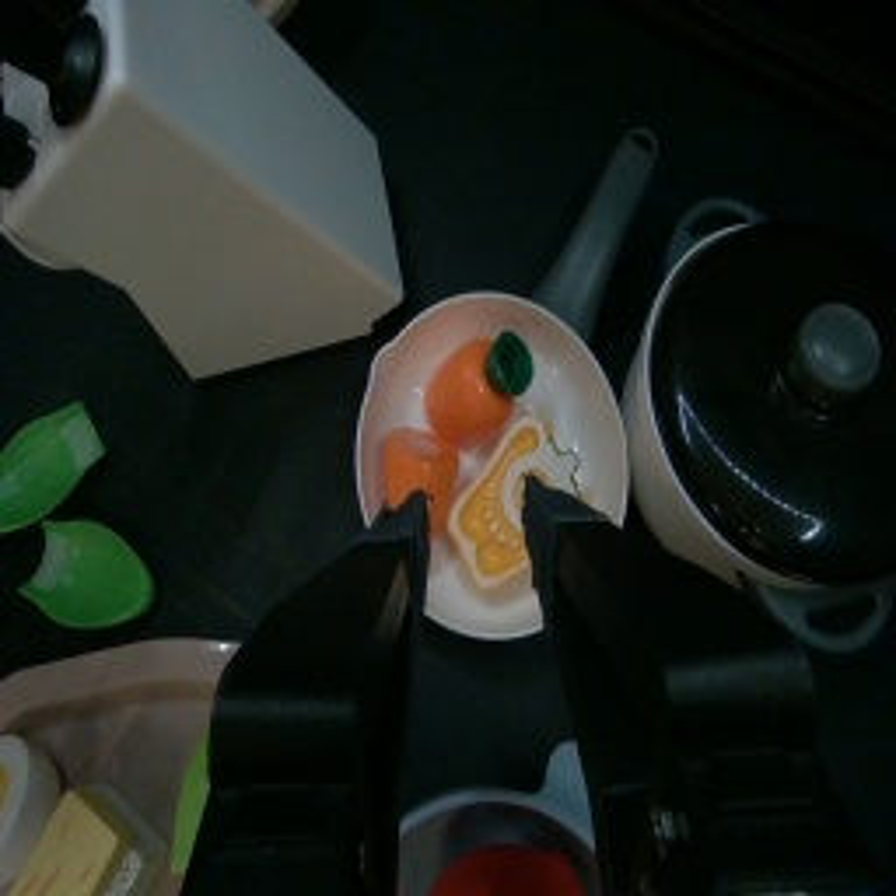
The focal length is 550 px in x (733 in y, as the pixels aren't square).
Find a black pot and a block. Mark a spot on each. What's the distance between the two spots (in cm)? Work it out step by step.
Black pot: at (789, 386), depth ≈ 20.2 cm
Block: at (208, 176), depth ≈ 18.2 cm
Offset across the image ≈ 21.2 cm
Depth offset = 20.2 - 18.2 = 2.0 cm
Total distance = √(offset across the image² + depth offset²) = √(21.2² + 2.0²) = 21.3 cm
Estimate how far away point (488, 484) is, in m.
0.249
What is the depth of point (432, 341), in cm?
26.8
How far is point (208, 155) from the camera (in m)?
0.177
